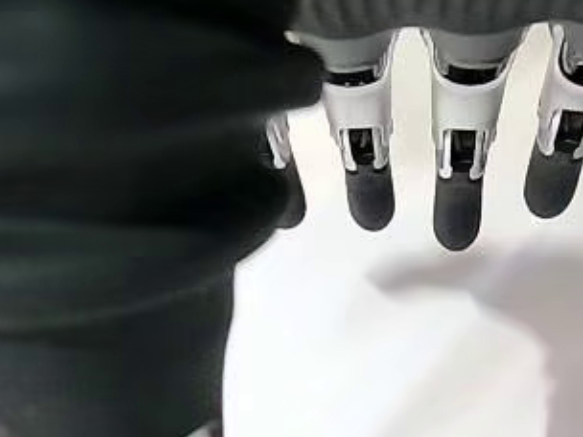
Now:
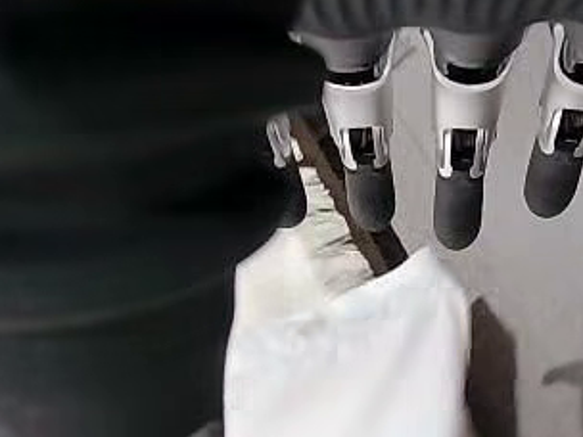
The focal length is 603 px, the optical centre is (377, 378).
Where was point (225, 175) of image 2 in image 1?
on the gripper
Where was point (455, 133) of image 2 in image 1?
on the gripper
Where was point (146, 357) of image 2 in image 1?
on the gripper
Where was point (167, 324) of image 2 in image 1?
on the gripper
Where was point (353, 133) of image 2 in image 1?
on the gripper
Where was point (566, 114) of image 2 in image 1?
on the gripper
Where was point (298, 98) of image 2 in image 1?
on the gripper
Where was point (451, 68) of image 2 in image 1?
on the gripper
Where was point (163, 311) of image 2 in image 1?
on the gripper
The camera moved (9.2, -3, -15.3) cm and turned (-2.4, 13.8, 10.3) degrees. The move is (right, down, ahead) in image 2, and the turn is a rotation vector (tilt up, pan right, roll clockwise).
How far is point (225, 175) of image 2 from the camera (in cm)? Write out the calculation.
Match in image 1: it moves with the camera, so can't triangulate
Depth by eye ≈ 5.8 cm
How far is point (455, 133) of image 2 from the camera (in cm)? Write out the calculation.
Match in image 1: it moves with the camera, so can't triangulate
Depth by eye ≈ 17.0 cm
